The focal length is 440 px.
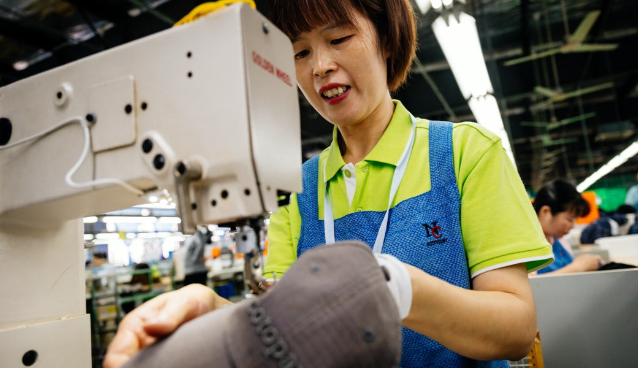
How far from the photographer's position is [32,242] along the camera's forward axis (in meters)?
0.87

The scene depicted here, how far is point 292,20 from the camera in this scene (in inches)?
38.2

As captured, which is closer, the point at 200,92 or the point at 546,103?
the point at 200,92

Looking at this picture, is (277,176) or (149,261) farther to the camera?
(149,261)

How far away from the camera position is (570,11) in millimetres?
6141

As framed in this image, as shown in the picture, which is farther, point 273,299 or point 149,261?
point 149,261

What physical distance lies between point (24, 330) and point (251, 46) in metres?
0.67

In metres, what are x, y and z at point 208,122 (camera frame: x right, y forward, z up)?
(-0.17, 0.68, 0.09)

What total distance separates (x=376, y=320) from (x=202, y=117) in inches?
16.0

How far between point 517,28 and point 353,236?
7.03 metres

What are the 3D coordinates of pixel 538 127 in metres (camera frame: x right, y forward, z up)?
(5.58, 11.23, 1.43)

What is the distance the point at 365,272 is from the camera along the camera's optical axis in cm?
50

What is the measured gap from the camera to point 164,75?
714 millimetres

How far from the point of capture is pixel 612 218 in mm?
7121

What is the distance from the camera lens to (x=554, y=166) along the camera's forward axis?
16.7m

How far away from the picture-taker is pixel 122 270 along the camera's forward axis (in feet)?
23.6

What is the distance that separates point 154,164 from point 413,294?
0.44 meters

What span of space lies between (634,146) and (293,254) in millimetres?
9118

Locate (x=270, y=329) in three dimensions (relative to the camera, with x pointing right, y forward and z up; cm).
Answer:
(-5, 47, -16)

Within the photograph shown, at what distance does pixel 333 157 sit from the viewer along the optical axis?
115 centimetres

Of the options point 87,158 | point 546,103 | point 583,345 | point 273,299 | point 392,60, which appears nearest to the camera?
point 273,299

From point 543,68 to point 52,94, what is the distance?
334 inches

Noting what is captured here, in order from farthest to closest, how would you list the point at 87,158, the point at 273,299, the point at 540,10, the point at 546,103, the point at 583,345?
the point at 546,103 → the point at 540,10 → the point at 583,345 → the point at 87,158 → the point at 273,299
